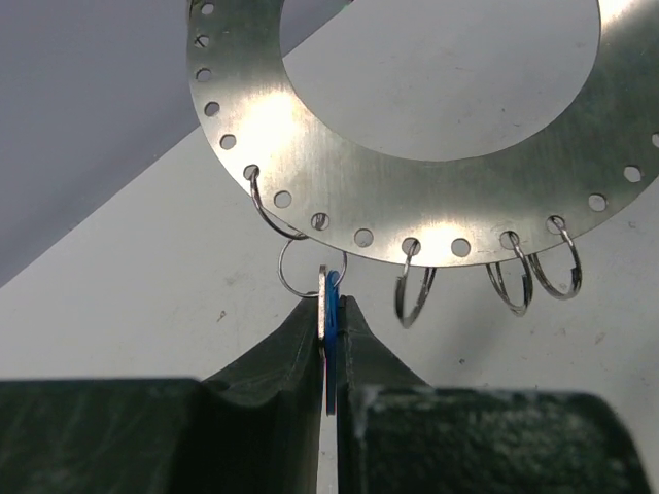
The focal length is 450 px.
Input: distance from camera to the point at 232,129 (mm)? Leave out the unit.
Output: 120
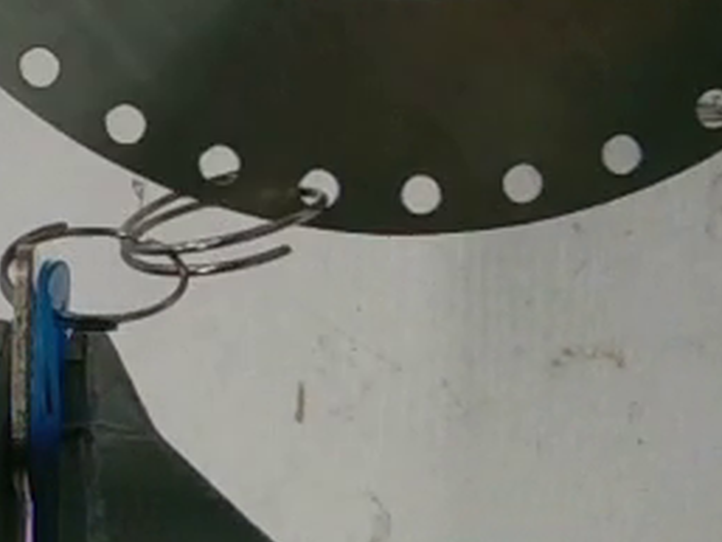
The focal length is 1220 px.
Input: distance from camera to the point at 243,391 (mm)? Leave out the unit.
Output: 383
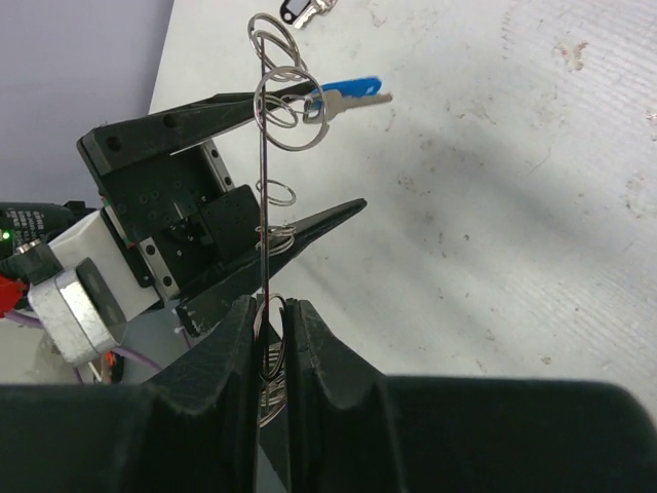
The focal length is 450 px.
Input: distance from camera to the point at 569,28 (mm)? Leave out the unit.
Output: 276
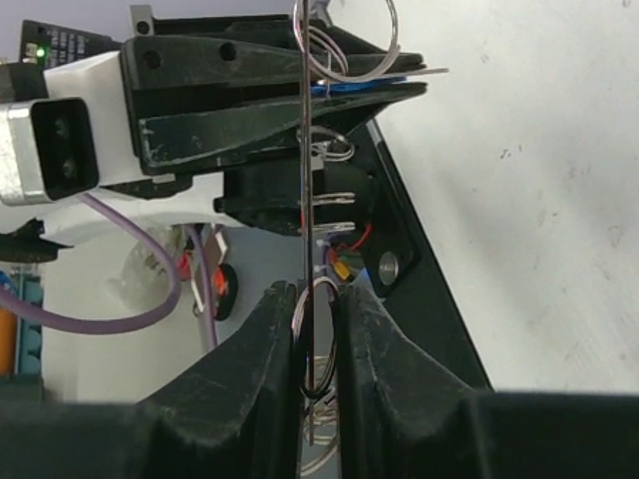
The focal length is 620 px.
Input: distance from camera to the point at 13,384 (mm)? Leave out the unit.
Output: 2305
